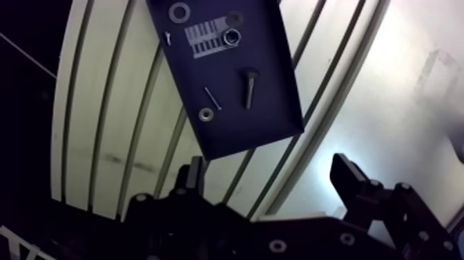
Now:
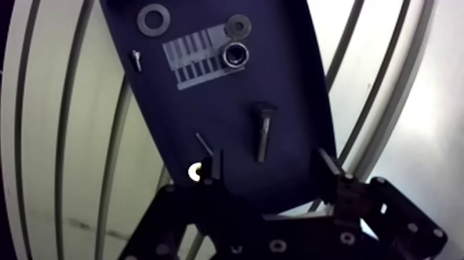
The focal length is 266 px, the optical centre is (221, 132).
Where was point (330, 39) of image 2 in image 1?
[298, 26]
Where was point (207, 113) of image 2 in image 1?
[212, 74]
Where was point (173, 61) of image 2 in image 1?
[191, 39]
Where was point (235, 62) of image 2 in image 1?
[231, 41]
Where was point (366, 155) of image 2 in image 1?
[329, 112]
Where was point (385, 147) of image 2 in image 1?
[343, 106]
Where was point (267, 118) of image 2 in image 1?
[252, 78]
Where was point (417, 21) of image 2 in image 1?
[372, 14]
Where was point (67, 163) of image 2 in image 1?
[110, 109]
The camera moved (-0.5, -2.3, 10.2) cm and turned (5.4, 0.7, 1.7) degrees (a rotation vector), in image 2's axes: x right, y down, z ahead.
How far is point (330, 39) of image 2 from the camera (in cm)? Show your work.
Match in image 1: (298, 26)
Lens distortion: too large to triangulate
Depth by eye: about 19.0 cm
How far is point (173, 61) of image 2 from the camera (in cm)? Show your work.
Match in image 1: (191, 39)
Lens distortion: too large to triangulate
Depth by eye: about 18.2 cm
